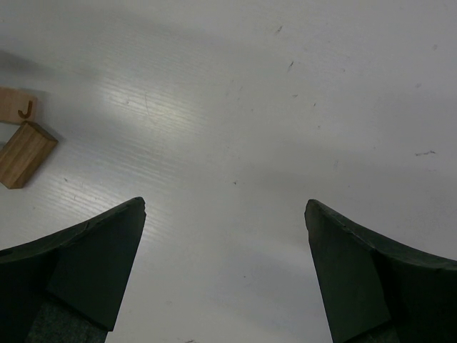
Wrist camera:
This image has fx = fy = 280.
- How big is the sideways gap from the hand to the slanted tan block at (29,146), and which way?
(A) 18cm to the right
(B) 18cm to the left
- (B)
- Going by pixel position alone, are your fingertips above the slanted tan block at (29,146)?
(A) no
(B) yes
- (A)
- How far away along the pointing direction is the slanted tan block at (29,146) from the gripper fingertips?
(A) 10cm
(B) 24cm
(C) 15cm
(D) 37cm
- (A)
